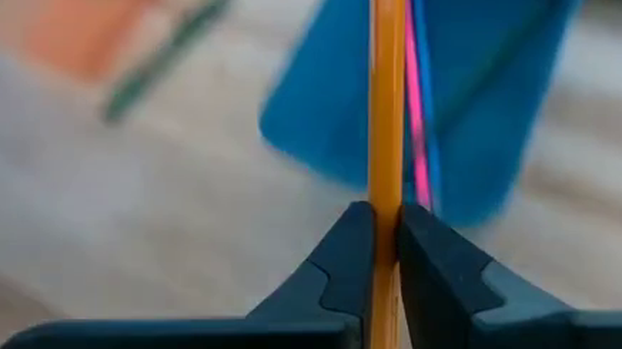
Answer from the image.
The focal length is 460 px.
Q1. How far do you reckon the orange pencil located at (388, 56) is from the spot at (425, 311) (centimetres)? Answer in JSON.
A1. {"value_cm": 5.8}

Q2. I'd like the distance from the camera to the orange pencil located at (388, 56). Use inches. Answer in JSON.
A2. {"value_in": 4.1}

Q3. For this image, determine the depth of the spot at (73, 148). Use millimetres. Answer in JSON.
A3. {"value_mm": 351}

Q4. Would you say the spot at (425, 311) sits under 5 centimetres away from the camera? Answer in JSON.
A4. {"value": false}

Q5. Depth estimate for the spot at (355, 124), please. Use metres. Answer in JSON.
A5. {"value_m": 0.288}

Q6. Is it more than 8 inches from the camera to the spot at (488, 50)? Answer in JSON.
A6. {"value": true}

